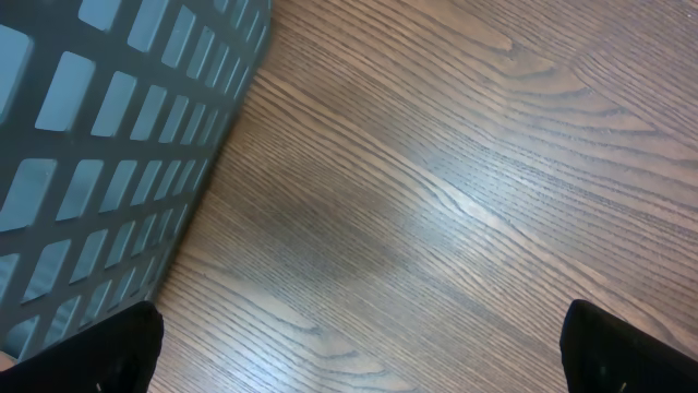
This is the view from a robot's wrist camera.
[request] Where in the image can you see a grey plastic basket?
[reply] column 98, row 142
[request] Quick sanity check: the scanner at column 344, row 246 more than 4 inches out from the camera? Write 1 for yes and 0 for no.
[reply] I don't see the scanner anywhere in the frame.
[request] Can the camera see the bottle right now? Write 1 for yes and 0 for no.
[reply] 0
